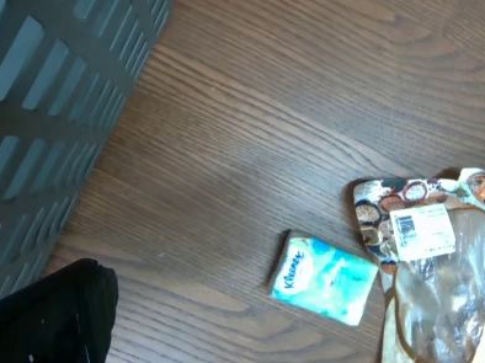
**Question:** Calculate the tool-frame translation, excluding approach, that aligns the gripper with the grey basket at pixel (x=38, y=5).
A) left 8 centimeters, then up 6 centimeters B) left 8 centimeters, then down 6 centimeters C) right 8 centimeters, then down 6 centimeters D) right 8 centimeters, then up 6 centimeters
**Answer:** A) left 8 centimeters, then up 6 centimeters

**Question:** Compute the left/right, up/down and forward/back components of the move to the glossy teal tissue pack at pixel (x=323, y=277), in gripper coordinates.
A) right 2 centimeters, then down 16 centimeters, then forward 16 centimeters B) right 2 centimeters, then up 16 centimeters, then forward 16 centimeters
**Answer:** A) right 2 centimeters, then down 16 centimeters, then forward 16 centimeters

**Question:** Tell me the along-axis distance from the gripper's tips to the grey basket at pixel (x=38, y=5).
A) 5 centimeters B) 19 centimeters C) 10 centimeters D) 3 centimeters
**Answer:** A) 5 centimeters

